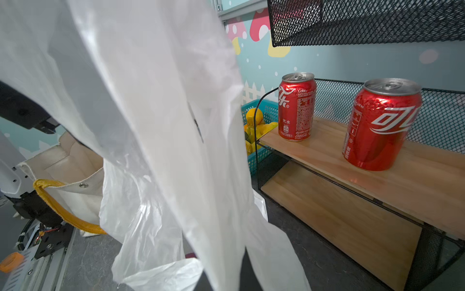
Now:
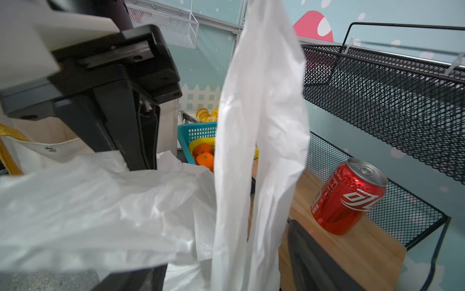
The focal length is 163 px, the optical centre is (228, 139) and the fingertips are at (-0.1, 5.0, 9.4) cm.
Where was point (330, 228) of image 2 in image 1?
[372, 167]
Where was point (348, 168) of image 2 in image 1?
[367, 92]
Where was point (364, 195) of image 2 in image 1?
[396, 112]
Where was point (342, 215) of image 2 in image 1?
[380, 146]
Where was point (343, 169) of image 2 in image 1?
[363, 96]
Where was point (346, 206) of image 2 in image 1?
[379, 133]
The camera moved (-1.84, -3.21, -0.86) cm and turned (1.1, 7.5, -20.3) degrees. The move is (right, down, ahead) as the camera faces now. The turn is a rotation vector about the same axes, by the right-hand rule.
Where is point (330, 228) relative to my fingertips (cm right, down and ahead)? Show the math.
In image 1: (372, 167)
Lens distortion: small, but non-square pixels can throw off triangulation
Depth ≈ 27.1 cm
Right of the camera ≈ 17.0 cm
Down from the camera ≈ 14.0 cm
From the fingertips = (right, down, depth) - fingertips = (17.0, 14.0, 27.1) - (-0.1, 5.0, 9.4) = (17.1, 9.0, 17.7) cm
Between the fingers? no
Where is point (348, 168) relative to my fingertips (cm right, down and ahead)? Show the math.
In image 1: (367, 92)
Lens distortion: small, but non-square pixels can throw off triangulation
Depth ≈ 24.2 cm
Right of the camera ≈ 17.8 cm
Down from the camera ≈ 4.1 cm
From the fingertips = (right, down, depth) - fingertips = (17.8, 4.1, 24.2) - (-0.1, 5.0, 9.4) = (17.9, -0.9, 14.8) cm
Between the fingers? no
